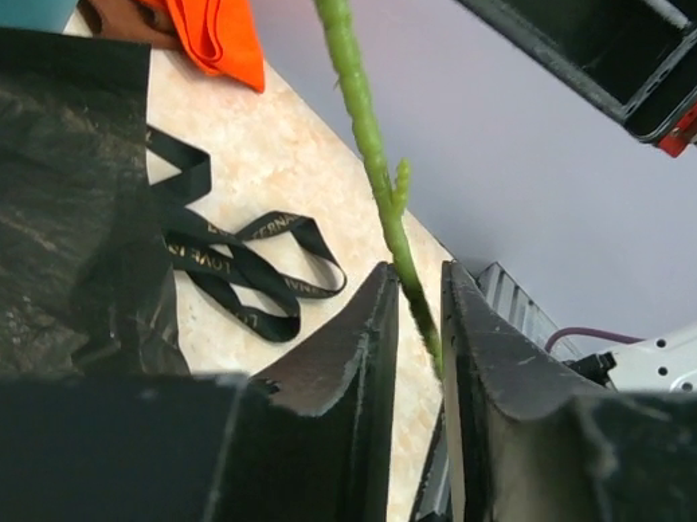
Along where the gripper points, the separation between its tips and the black wrapping sheet at (7, 263) is 9.4 cm.
Taken left-right from the claw, the black ribbon at (216, 270) is located 14.7 cm left.
To line up with the black wrapping sheet at (7, 263), the gripper must shift left.
